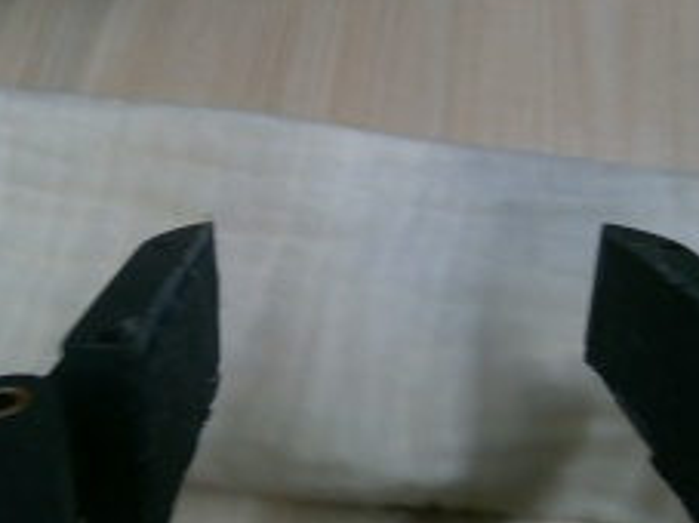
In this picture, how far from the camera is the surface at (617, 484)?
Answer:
12.6 cm
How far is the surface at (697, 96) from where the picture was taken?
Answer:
16.5 cm
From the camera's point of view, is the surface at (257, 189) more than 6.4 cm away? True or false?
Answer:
true
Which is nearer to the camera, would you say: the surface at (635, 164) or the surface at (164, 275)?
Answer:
the surface at (164, 275)
